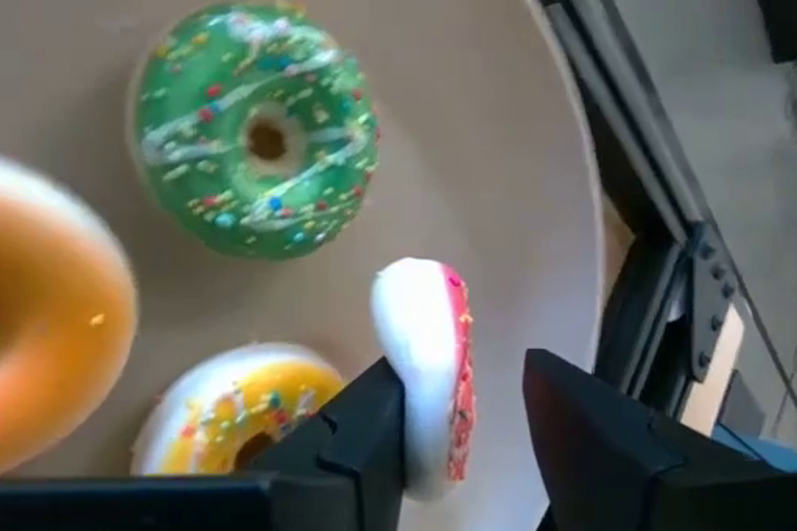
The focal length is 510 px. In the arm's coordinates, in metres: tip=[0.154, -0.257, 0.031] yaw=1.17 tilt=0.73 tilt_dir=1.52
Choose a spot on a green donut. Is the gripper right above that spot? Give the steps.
Green donut: pixel (254, 133)
Where the gripper would land: (366, 334)
Offset right in the image ≈ -0.033 m
Offset up in the image ≈ 0.050 m
Image right, in the arm's axes = (cos(yaw), sin(yaw)) = (cos(1.17), sin(1.17)) = (0.390, 0.921)
Image up, in the arm's axes = (-sin(yaw), cos(yaw)) = (-0.921, 0.390)
Move = offset right * image right + offset up * image up = -0.033 * (0.390, 0.921) + 0.050 * (-0.921, 0.390) = (-0.059, -0.011) m
New position = tip + move = (0.154, -0.257) + (-0.059, -0.011) = (0.095, -0.268) m
Length of the move = sqrt((-0.059)^2 + (-0.011)^2) = 0.060 m
Lined up (within 0.02 m)? 0.060 >= 0.02, so no
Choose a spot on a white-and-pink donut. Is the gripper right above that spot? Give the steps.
White-and-pink donut: pixel (421, 310)
Where the gripper would land: (366, 334)
Offset right in the image ≈ -0.021 m (measured in the arm's xy plane; from this camera angle, the point appears right of the landing spot)
Offset up in the image ≈ 0.016 m
Image right, in the arm's axes = (cos(yaw), sin(yaw)) = (cos(1.17), sin(1.17)) = (0.390, 0.921)
Image up, in the arm's axes = (-sin(yaw), cos(yaw)) = (-0.921, 0.390)
Move = offset right * image right + offset up * image up = -0.021 * (0.390, 0.921) + 0.016 * (-0.921, 0.390) = (-0.023, -0.013) m
New position = tip + move = (0.154, -0.257) + (-0.023, -0.013) = (0.131, -0.270) m
Length of the move = sqrt((-0.023)^2 + (-0.013)^2) = 0.026 m
Lined up (within 0.02 m)? 0.026 >= 0.02, so no
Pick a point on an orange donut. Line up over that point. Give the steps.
Orange donut: pixel (22, 251)
Where the gripper would land: (366, 334)
Offset right in the image ≈ -0.074 m
Offset up in the image ≈ 0.027 m
Image right, in the arm's axes = (cos(yaw), sin(yaw)) = (cos(1.17), sin(1.17)) = (0.390, 0.921)
Image up, in the arm's axes = (-sin(yaw), cos(yaw)) = (-0.921, 0.390)
Move = offset right * image right + offset up * image up = -0.074 * (0.390, 0.921) + 0.027 * (-0.921, 0.390) = (-0.054, -0.058) m
New position = tip + move = (0.154, -0.257) + (-0.054, -0.058) = (0.100, -0.315) m
Length of the move = sqrt((-0.054)^2 + (-0.058)^2) = 0.079 m
Lined up before the move (within 0.02 m)? 0.079 >= 0.02, so no
